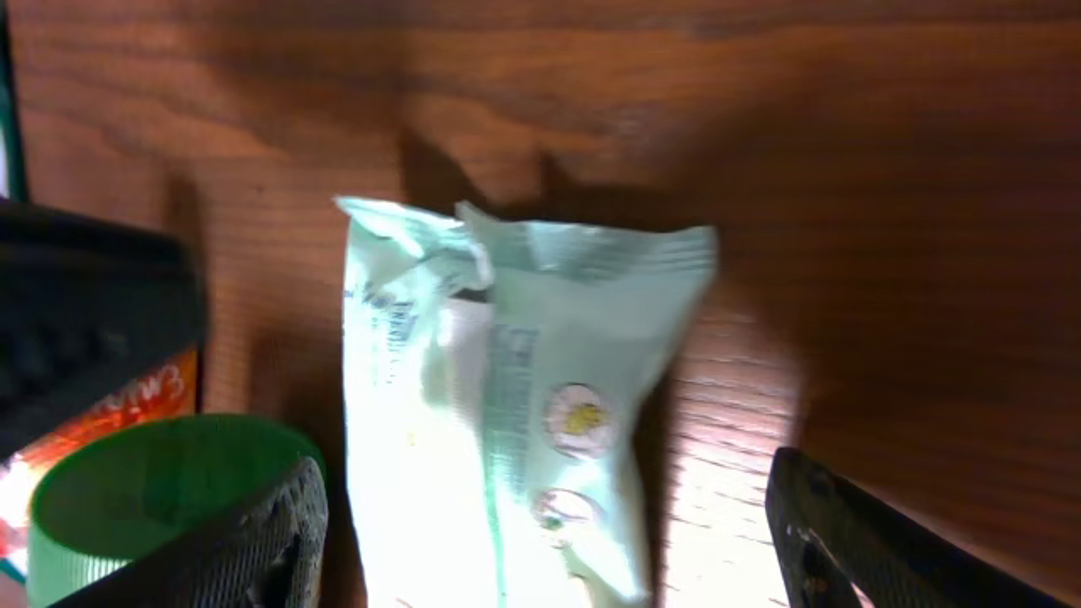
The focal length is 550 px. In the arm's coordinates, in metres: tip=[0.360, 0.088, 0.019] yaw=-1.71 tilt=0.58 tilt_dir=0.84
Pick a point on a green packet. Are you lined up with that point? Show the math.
Green packet: pixel (519, 318)
Where the gripper would land: (540, 496)
Offset right in the image ≈ -0.005 m
Offset up in the image ≈ 0.032 m
Image right, in the arm's axes = (cos(yaw), sin(yaw)) = (cos(-1.71), sin(-1.71)) = (-0.139, -0.990)
Image up, in the arm's axes = (-sin(yaw), cos(yaw)) = (0.990, -0.139)
Move = offset right × image right + offset up × image up = -0.005 × (-0.139, -0.990) + 0.032 × (0.990, -0.139) = (0.032, 0.001) m
New position = tip + move = (0.360, 0.088) + (0.032, 0.001) = (0.392, 0.089) m
Length of the move = √(0.032² + 0.001²) = 0.032 m
Lined up (within 0.02 m)? 0.032 ≥ 0.02, so no
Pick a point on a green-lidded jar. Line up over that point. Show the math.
Green-lidded jar: pixel (132, 490)
Where the gripper would land: (540, 496)
Offset right in the image ≈ -0.104 m
Offset up in the image ≈ -0.017 m
Image right, in the arm's axes = (cos(yaw), sin(yaw)) = (cos(-1.71), sin(-1.71)) = (-0.139, -0.990)
Image up, in the arm's axes = (-sin(yaw), cos(yaw)) = (0.990, -0.139)
Move = offset right × image right + offset up × image up = -0.104 × (-0.139, -0.990) + (-0.017) × (0.990, -0.139) = (-0.002, 0.105) m
New position = tip + move = (0.360, 0.088) + (-0.002, 0.105) = (0.358, 0.193) m
Length of the move = √((-0.002)² + 0.105²) = 0.105 m
Lined up before the move (within 0.02 m)? 0.105 ≥ 0.02, so no
